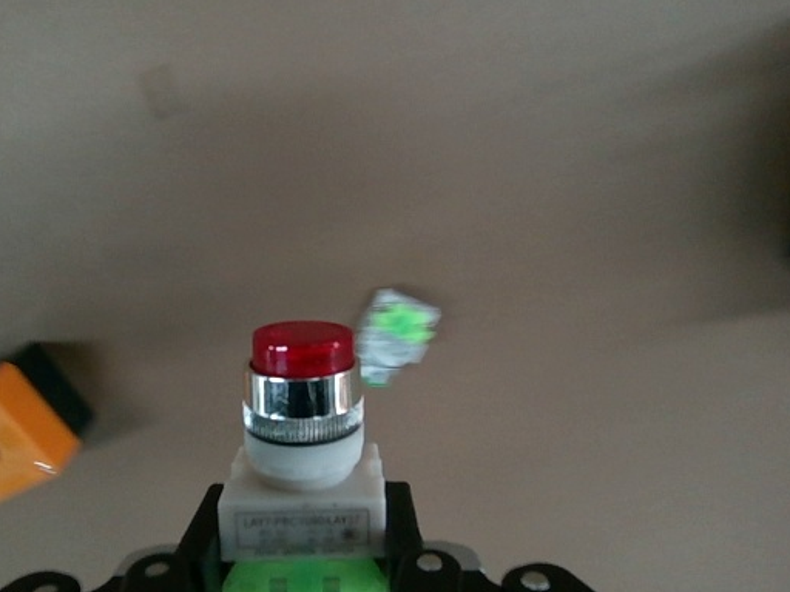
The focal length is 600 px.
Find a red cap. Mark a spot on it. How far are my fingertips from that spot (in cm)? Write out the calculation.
Where the fingertips would meet: pixel (309, 516), depth ≈ 16.4 cm
Red cap: pixel (303, 349), depth ≈ 13.7 cm
Forward = object depth - fingertip depth = 13.7 - 16.4 = -2.7 cm
Right of the fingertips ≈ 0.0 cm
Down from the fingertips ≈ -4.9 cm
Total distance = sqrt(forward^2 + right^2 + down^2) = sqrt((-2.7)^2 + 0.0^2 + (-4.9)^2) = 5.6 cm
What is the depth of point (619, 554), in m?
0.48
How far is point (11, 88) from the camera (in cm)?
36.0
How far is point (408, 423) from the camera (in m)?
0.44
